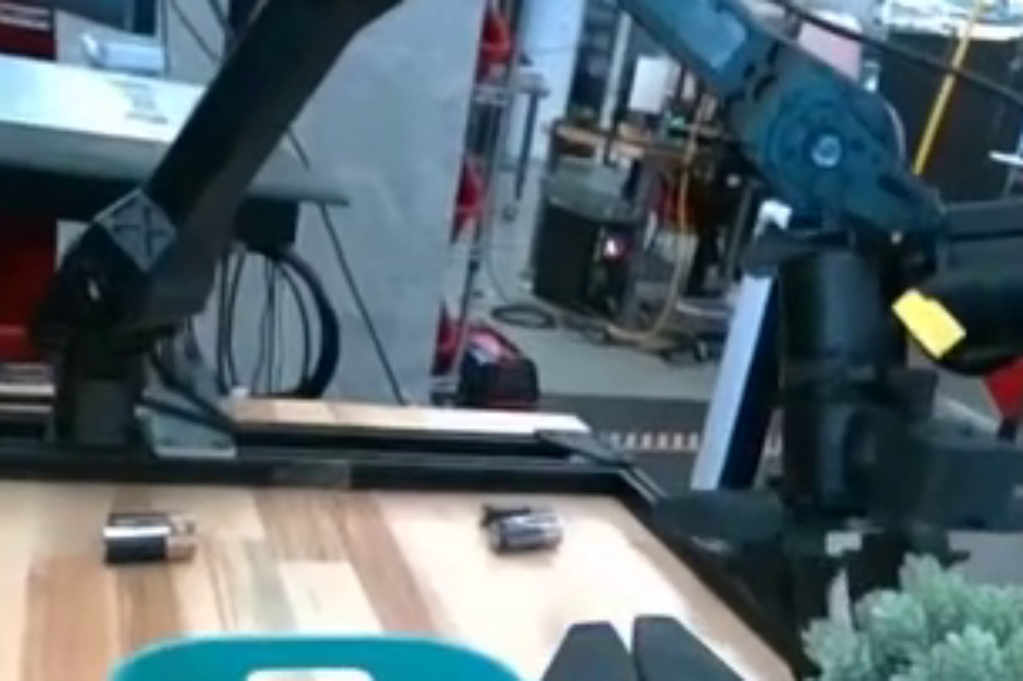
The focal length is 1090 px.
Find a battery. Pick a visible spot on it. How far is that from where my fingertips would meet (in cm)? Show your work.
Where the fingertips would meet: at (602, 674), depth ≈ 10.9 cm
Battery: at (142, 535), depth ≈ 59.6 cm
Ahead = object depth − fingertip depth = 59.6 − 10.9 = 48.7 cm
Right of the fingertips ≈ -20.5 cm
Down from the fingertips ≈ 0.7 cm
Distance = √(ahead² + right² + down²) = √(48.7² + (-20.5)² + 0.7²) = 52.8 cm
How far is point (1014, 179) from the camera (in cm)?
360.7
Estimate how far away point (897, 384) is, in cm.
49.7
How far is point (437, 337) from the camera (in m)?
2.571
